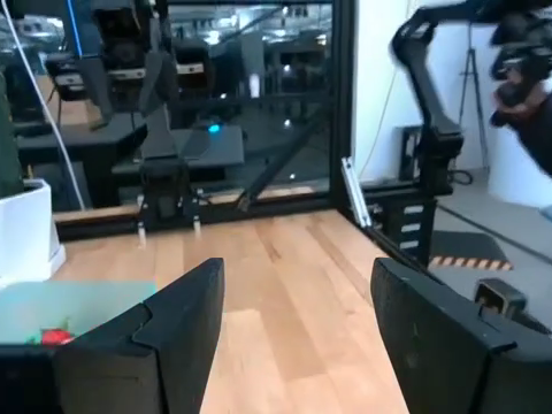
(1) I want to know how far the tupperware at (68,301) is from the camera.
a) 44.1 cm
b) 101.9 cm
c) 29.0 cm
d) 67.0 cm
Solution: a)
(2) I need to know: is pixel (188,254) over 40 cm from the camera?
a) Yes
b) No
Solution: a)
(3) How far does the camera sit from pixel (542,240)?
a) 436.4 cm
b) 268.3 cm
Solution: b)
(4) Can you measure pixel (150,227) to pixel (269,254)?
a) 5.8 cm
b) 26.2 cm
c) 12.4 cm
Solution: b)
(5) How far from the camera would you say pixel (21,183) is?
a) 12.4 cm
b) 55.9 cm
c) 26.4 cm
Solution: b)
(6) How much more distant than pixel (150,227) is pixel (451,90)?
a) 152.4 cm
b) 81.1 cm
c) 286.4 cm
Solution: c)
(7) Need to know the nearer one: pixel (269,254) or pixel (395,155).
a) pixel (269,254)
b) pixel (395,155)
Solution: a)
